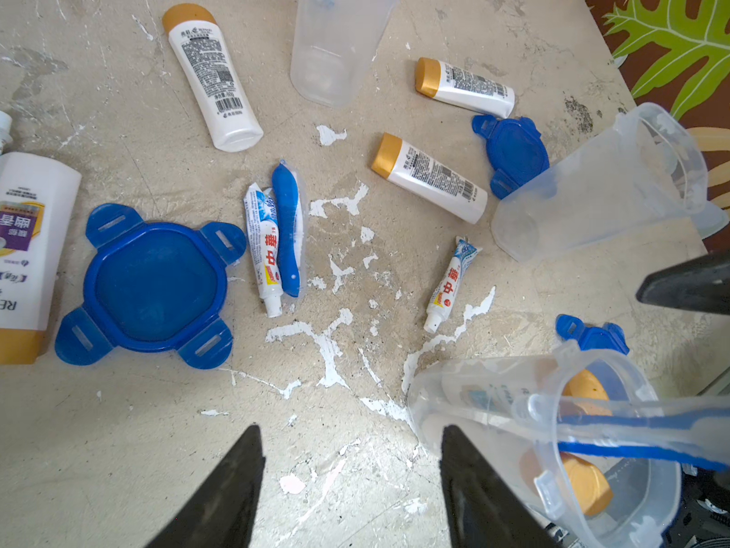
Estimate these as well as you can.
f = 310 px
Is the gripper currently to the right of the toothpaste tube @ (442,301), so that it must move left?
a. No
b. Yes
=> a
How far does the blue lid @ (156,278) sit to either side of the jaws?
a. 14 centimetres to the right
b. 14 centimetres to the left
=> b
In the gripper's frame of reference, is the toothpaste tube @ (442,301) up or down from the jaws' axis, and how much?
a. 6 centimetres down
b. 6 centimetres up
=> a
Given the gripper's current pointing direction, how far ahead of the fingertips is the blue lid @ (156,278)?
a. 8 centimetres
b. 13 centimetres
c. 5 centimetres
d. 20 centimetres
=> b
